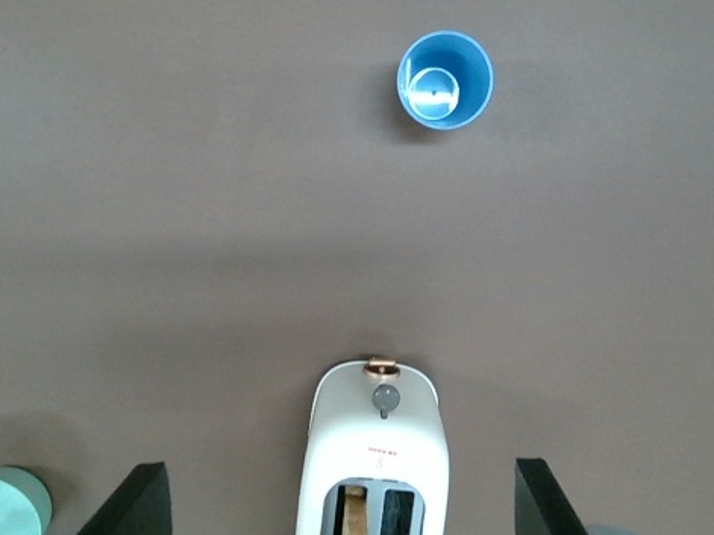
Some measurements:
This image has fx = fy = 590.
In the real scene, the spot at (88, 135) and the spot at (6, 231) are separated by 14.1 cm, point to point.
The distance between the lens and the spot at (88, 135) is 62.2 cm.
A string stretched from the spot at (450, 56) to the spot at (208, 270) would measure 33.6 cm.
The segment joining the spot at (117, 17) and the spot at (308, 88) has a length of 20.6 cm.
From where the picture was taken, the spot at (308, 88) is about 60.4 cm away.
